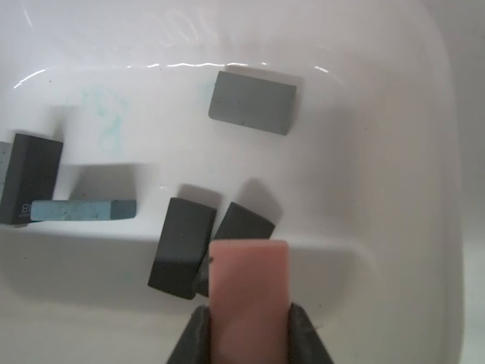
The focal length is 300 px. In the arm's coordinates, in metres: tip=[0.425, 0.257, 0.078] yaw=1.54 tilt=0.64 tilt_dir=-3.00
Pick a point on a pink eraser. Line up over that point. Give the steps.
Pink eraser: pixel (248, 280)
Where the gripper would land: (247, 322)
Error right in the image ≈ 0.001 m
Error up in the image ≈ 0.014 m
Image right, in the arm's axes = (cos(yaw), sin(yaw)) = (cos(1.54), sin(1.54)) = (0.031, 1.000)
Image up, in the arm's axes = (-sin(yaw), cos(yaw)) = (-1.000, 0.031)
Move = error right · image right + error up · image up = 0.001 · (0.031, 1.000) + 0.014 · (-1.000, 0.031) = (-0.014, 0.001) m
New position = tip + move = (0.425, 0.257) + (-0.014, 0.001) = (0.411, 0.258) m
Length of the move = √((-0.014)² + 0.001²) = 0.014 m
Lined up already (within 0.02 m)? 0.014 < 0.02, so yes
